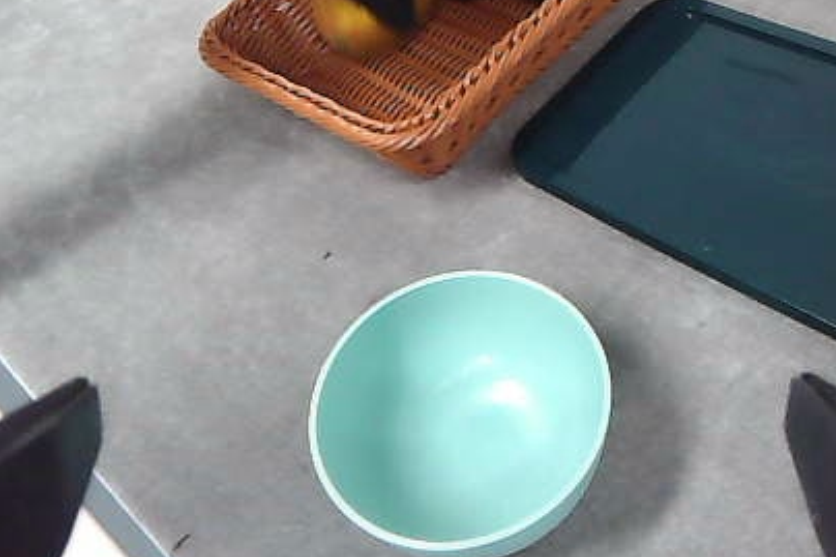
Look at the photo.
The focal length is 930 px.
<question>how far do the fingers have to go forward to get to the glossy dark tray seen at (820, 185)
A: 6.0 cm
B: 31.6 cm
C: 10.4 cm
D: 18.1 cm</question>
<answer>B</answer>
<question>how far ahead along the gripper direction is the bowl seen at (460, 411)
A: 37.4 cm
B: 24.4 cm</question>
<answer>B</answer>
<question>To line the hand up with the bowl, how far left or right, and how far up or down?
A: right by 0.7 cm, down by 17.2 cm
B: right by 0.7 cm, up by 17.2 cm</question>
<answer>A</answer>
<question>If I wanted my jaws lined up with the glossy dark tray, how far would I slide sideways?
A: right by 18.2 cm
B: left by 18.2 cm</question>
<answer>A</answer>
